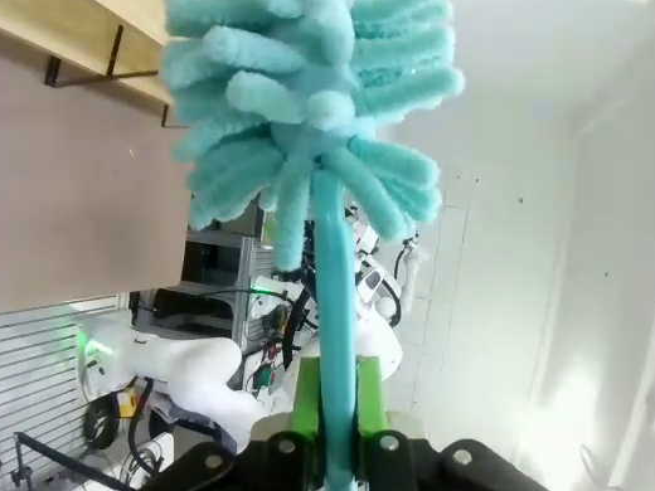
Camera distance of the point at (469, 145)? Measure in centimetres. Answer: About 290.2 cm.
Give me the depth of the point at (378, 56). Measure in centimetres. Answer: About 11.1 cm.
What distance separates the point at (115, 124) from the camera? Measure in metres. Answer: About 0.954 m.
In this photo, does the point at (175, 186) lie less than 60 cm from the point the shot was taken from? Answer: No.
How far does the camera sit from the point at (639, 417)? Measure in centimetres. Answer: About 143.4 cm.
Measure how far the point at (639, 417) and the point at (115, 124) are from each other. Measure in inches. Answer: About 80.2 in.
